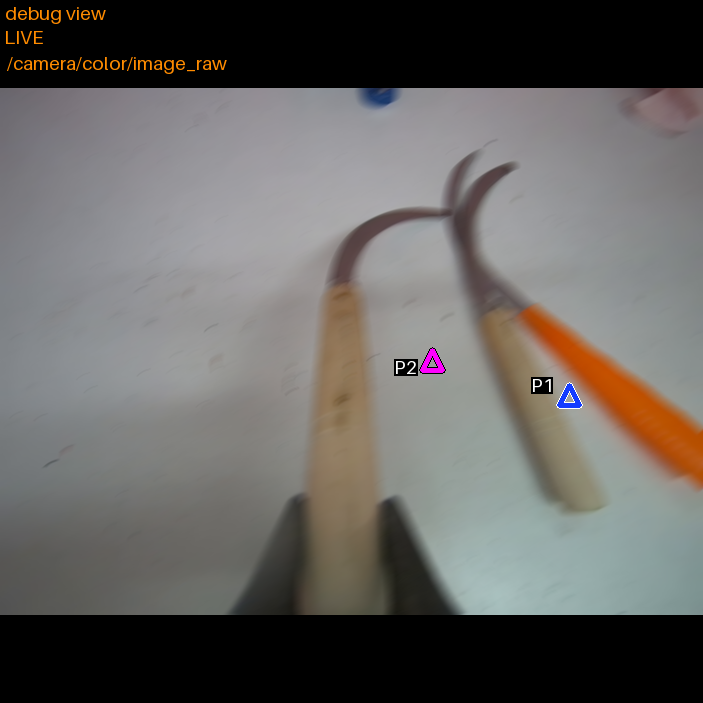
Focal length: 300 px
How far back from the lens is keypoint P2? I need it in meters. About 0.224 m.
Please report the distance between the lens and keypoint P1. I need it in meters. About 0.221 m.
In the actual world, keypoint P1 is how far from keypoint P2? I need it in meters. About 0.100 m.
